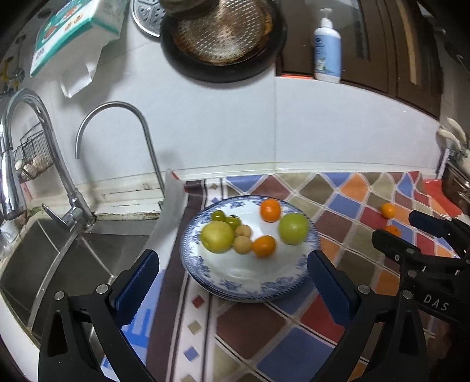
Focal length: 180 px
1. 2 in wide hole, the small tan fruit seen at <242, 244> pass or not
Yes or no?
yes
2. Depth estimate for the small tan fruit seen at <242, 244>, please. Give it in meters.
Roughly 0.253 m.
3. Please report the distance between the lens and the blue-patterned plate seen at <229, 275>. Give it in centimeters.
Estimated at 23.2 cm.
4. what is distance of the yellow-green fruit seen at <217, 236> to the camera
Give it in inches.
9.7 in or so.
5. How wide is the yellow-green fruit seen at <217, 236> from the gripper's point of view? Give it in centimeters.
About 4.7 cm.
